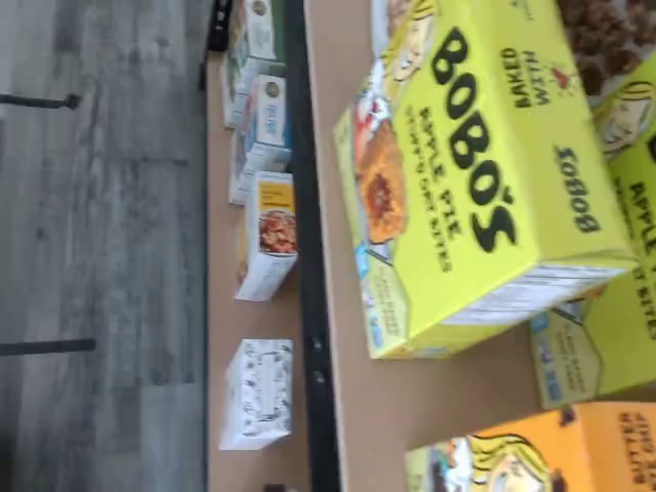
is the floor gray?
yes, it's gray
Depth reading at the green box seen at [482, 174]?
0.245 metres
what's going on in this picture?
it's a tilted view of shelves holding boxes of packaged food, with a gray wood-look floor off to the left.
